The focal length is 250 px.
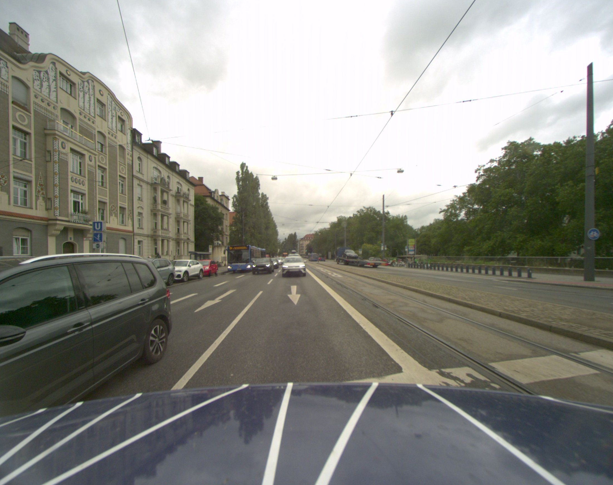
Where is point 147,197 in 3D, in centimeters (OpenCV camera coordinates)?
(-2262, -634, 3464)

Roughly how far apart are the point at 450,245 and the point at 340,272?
5357 centimetres

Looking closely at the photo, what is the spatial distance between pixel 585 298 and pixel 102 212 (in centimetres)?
3705

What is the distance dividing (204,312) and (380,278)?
10383mm

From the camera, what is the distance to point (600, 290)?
11.7 metres

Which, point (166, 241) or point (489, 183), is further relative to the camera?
point (489, 183)

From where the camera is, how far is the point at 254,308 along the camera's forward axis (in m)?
8.00

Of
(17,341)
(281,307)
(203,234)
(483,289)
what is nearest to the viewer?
(17,341)

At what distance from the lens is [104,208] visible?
26.5 meters

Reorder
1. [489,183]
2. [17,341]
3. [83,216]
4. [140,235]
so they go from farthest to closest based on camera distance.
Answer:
1. [489,183]
2. [140,235]
3. [83,216]
4. [17,341]

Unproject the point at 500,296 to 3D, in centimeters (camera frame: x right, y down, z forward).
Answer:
(618, 177, 845)

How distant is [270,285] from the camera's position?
47.2 ft

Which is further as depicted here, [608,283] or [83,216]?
[83,216]

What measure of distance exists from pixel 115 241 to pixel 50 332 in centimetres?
3228

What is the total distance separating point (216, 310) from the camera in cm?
768

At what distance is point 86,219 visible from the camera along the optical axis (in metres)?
22.3

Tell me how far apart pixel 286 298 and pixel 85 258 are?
25256 millimetres

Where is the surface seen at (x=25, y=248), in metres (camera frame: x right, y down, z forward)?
(-22.21, 0.45, 18.41)

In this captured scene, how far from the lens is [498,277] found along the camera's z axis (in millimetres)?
18710

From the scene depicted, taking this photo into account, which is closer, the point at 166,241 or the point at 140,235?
the point at 140,235

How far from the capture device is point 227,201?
78562 millimetres

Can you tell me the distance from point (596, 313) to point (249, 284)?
13.6m

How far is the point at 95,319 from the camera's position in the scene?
255cm
